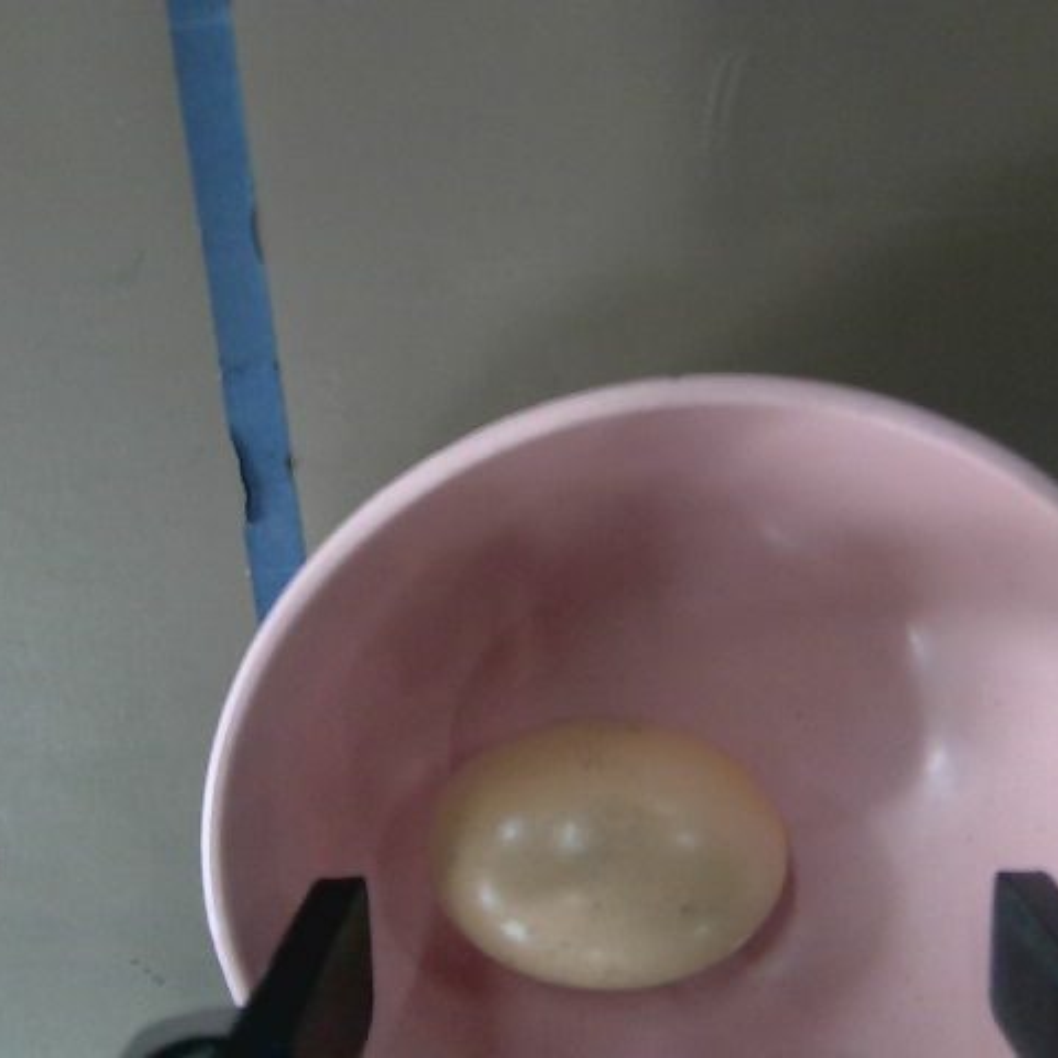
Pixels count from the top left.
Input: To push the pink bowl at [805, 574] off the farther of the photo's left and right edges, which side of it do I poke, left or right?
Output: Right
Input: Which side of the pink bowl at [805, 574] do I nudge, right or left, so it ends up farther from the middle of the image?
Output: Left
